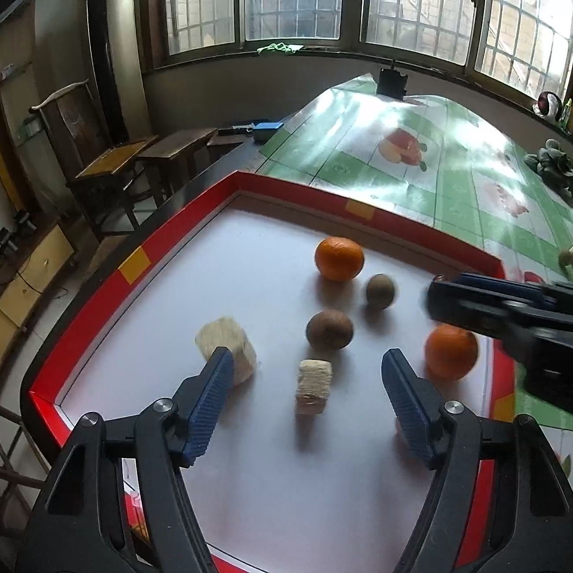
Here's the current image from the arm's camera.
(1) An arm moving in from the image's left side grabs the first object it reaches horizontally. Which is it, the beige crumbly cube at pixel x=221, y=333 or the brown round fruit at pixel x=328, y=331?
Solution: The beige crumbly cube.
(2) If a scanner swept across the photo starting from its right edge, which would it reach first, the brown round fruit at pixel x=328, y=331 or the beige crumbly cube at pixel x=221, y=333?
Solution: The brown round fruit.
